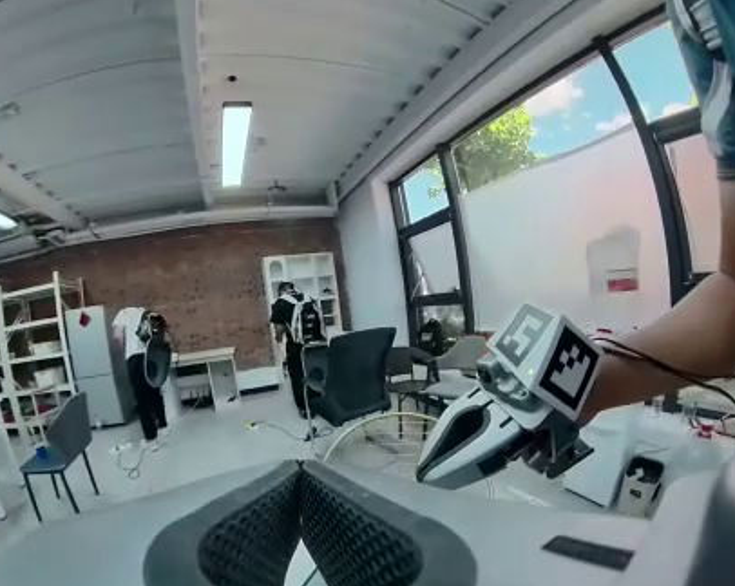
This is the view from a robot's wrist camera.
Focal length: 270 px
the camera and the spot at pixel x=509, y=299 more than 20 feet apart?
no
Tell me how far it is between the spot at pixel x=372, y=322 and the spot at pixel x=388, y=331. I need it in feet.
7.4
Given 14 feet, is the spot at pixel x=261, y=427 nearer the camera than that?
yes
